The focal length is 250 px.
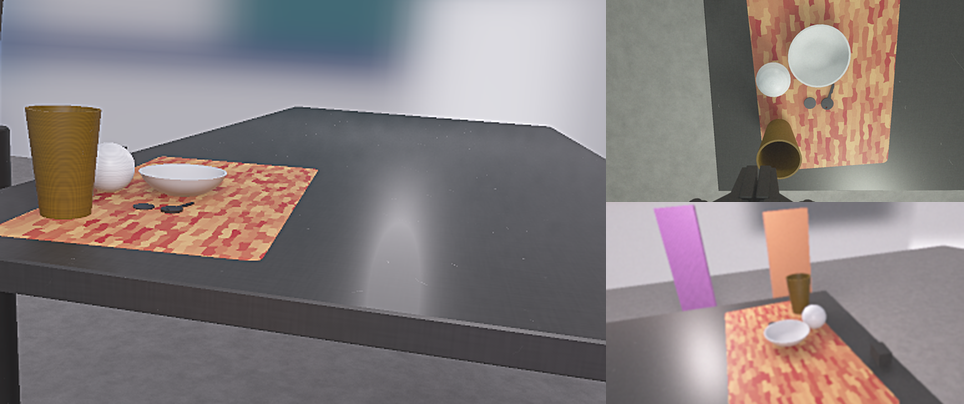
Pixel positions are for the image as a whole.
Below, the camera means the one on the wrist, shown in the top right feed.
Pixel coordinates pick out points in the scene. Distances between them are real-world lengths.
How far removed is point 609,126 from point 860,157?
1492mm

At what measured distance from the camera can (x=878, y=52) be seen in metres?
0.449

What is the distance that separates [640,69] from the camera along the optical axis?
134.0 cm

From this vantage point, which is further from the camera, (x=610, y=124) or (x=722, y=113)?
(x=610, y=124)

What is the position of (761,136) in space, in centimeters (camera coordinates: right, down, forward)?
(-4.8, 7.0, 49.7)

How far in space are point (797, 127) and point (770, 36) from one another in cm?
18.4

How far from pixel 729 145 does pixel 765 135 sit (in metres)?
0.110

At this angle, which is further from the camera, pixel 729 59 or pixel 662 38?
pixel 662 38

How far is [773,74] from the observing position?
0.401 meters

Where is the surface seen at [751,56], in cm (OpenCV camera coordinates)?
(-5.9, -8.0, 44.5)

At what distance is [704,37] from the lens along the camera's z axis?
129.7cm

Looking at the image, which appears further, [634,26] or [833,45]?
[634,26]

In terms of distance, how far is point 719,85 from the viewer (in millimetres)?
461

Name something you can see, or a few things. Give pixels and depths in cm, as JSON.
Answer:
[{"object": "ball", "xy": [773, 79], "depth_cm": 40.0}, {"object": "key", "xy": [828, 100], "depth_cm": 47.3}, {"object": "coin", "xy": [810, 103], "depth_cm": 47.5}, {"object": "cup", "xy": [780, 150], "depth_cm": 46.9}, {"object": "bowl", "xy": [819, 55], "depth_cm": 44.4}]

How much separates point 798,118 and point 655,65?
1.136 metres

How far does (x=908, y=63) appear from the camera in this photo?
458 millimetres

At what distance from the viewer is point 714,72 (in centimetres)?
45.3

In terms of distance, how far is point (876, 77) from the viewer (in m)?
0.464
